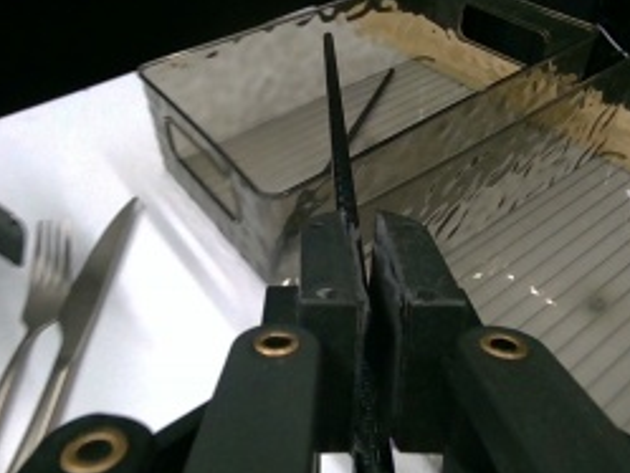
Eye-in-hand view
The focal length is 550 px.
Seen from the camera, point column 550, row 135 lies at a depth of 0.317m.
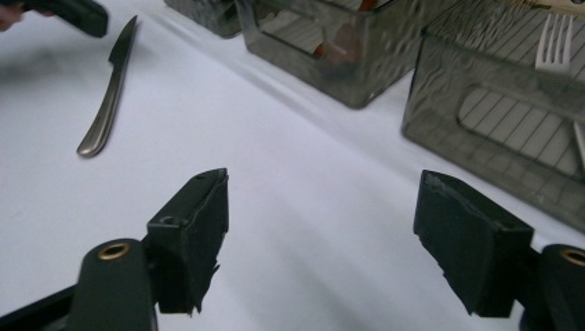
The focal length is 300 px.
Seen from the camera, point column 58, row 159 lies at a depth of 0.236m.
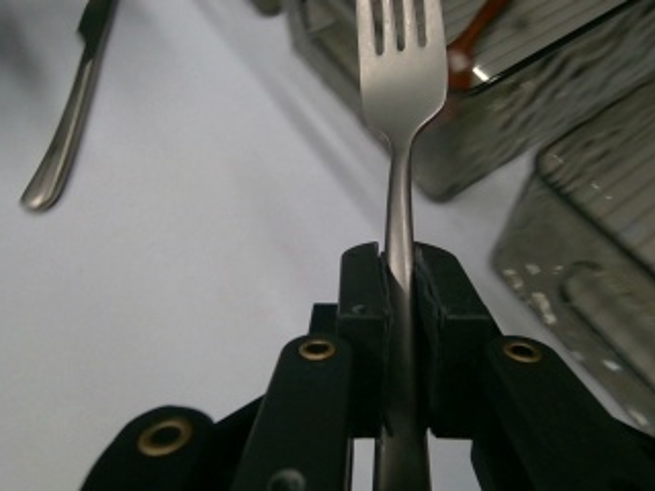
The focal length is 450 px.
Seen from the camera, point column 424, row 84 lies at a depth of 0.123m.
